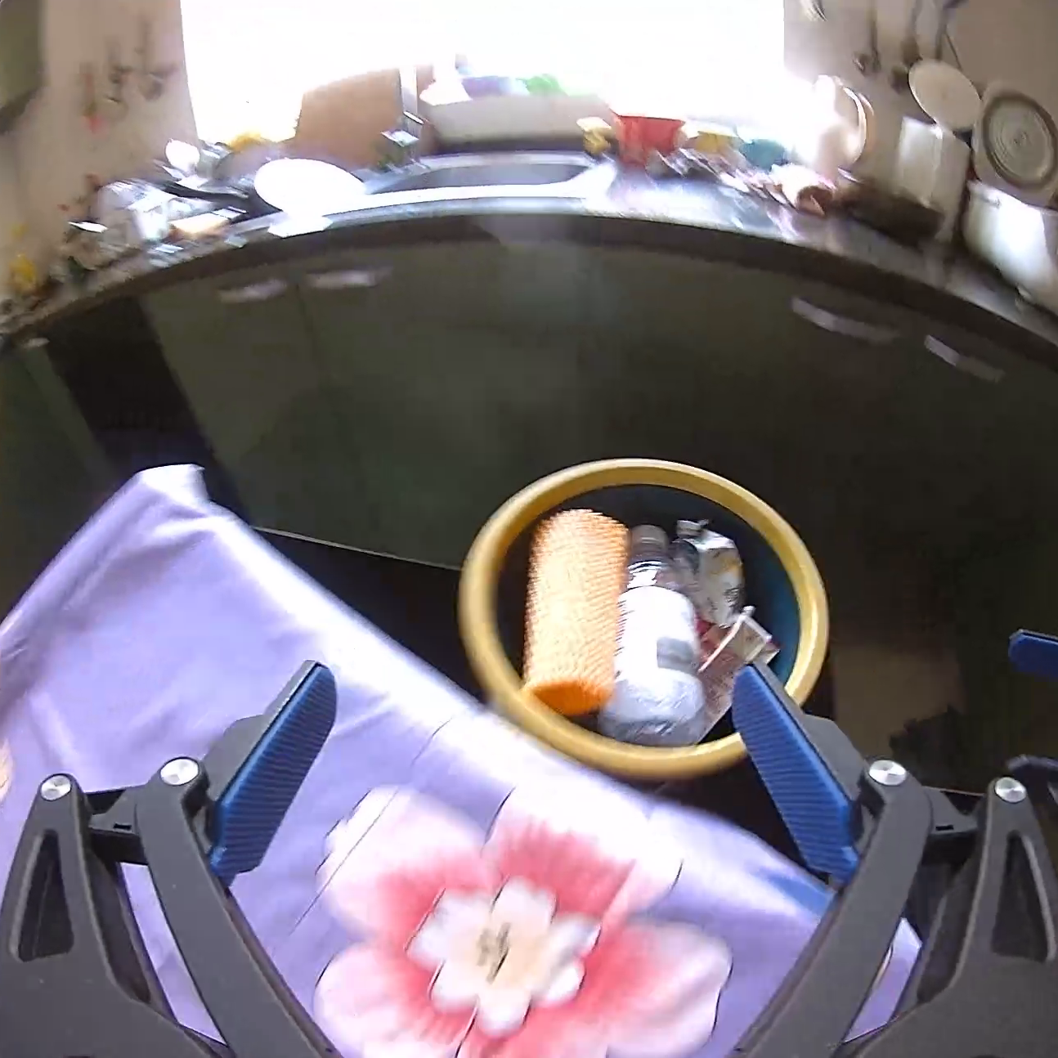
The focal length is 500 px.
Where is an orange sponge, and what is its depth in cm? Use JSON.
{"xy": [580, 550], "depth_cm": 33.6}
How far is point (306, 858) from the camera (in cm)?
16.7
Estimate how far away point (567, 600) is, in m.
0.307
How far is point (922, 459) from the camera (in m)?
0.563
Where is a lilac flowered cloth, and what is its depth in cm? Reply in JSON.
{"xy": [453, 889], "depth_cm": 16.2}
